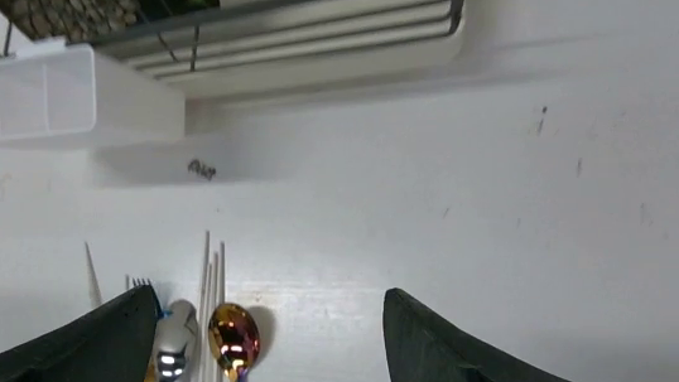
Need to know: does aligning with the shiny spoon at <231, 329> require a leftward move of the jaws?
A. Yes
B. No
A
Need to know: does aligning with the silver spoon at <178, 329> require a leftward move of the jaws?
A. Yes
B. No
A
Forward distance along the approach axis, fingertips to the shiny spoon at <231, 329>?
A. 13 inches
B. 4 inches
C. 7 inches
B
